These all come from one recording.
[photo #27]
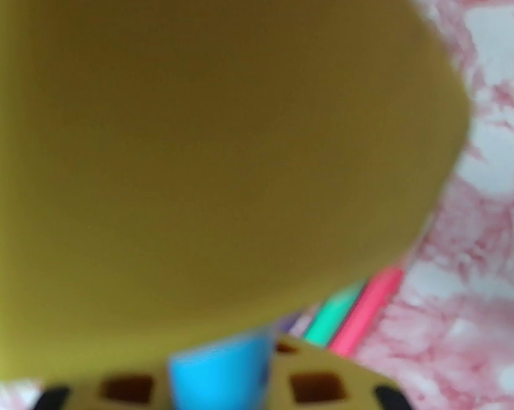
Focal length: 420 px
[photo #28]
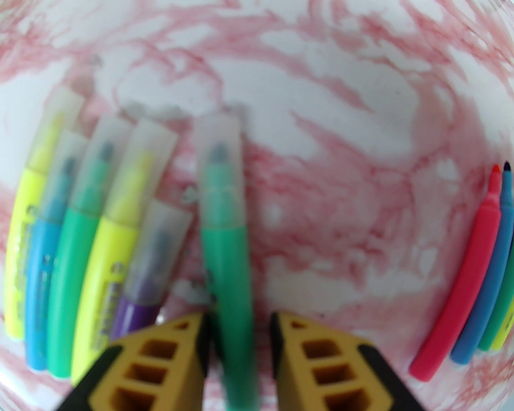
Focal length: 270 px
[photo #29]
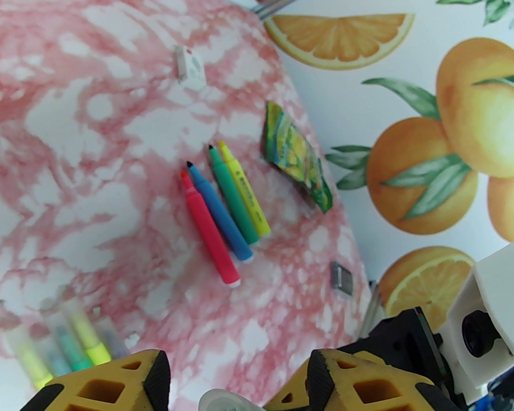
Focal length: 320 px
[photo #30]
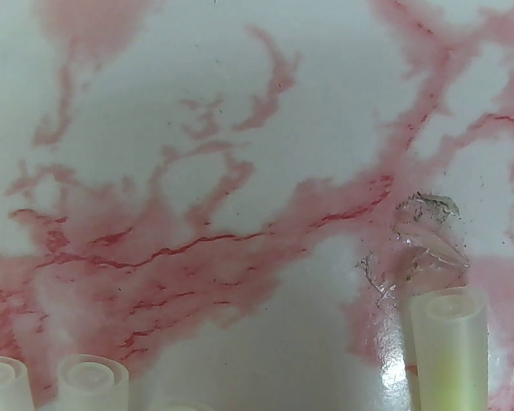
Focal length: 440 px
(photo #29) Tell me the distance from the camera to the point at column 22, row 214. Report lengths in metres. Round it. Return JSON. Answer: {"result_m": 0.17}
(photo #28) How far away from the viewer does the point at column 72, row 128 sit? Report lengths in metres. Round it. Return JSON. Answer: {"result_m": 0.09}
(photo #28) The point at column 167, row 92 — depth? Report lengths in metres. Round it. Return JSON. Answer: {"result_m": 0.09}
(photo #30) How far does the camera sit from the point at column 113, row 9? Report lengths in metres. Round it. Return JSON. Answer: {"result_m": 0.07}
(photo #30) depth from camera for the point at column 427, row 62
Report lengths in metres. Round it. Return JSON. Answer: {"result_m": 0.08}
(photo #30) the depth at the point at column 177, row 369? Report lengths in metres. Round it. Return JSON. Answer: {"result_m": 0.09}
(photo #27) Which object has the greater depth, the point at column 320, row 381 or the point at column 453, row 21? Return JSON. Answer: {"result": "point at column 453, row 21"}
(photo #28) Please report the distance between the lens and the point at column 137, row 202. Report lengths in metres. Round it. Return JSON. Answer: {"result_m": 0.08}
